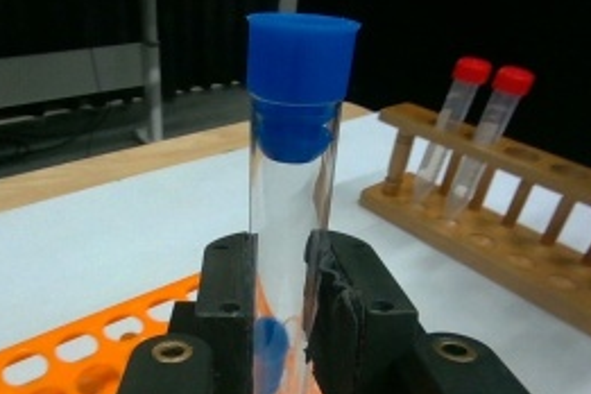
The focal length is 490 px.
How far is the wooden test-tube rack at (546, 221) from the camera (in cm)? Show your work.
Real span ≈ 9.0 cm
Edge pixels: (520, 293), (568, 162)
Apparent span = √((568 - 520)² + (293 - 162)²) = 140 px
Distance = focal length × real span / apparent span = 490 × 9.0 / 140 = 31.5 cm
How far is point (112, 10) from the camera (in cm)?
192.3
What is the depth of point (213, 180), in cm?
44.9
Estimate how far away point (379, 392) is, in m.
0.078
